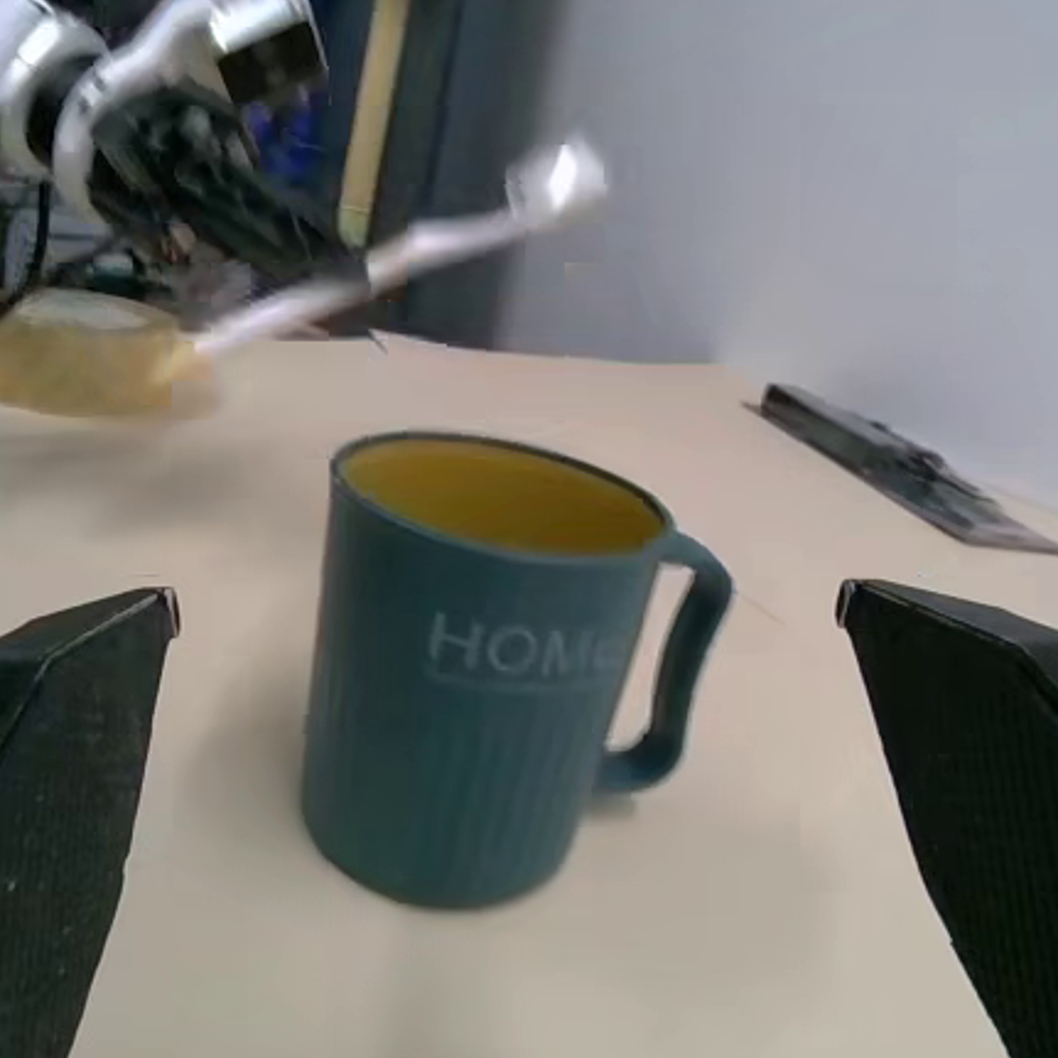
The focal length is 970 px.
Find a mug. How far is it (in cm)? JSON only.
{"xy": [489, 563], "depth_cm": 18.5}
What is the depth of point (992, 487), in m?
0.762
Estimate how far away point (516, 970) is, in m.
0.215
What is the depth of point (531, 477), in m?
0.247
